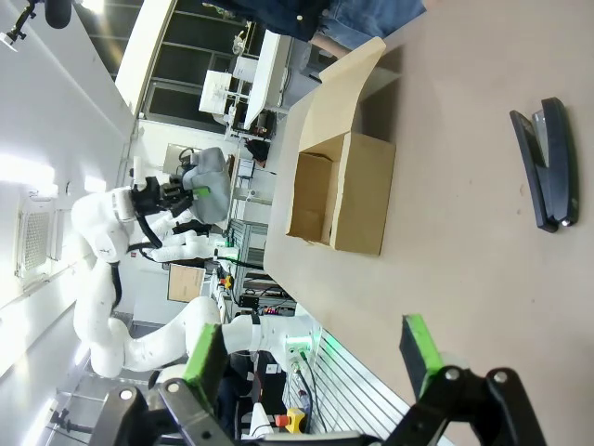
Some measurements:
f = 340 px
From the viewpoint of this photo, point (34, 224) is 229 centimetres away.
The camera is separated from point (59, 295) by 300 centimetres.
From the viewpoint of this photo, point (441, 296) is 38 centimetres away.
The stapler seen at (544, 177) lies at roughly 24 centimetres from the camera.
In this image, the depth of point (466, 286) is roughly 34 centimetres.
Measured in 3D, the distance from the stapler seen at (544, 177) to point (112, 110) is 505 centimetres.
